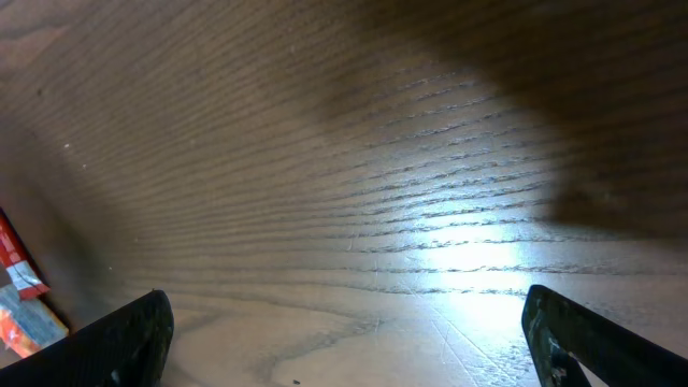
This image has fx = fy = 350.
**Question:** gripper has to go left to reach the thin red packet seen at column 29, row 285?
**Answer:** Yes.

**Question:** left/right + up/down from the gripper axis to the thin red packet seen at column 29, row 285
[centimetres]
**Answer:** left: 28.7, down: 13.9

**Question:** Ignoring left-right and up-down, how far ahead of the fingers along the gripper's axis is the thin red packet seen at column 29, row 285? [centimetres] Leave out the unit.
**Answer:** 17.9

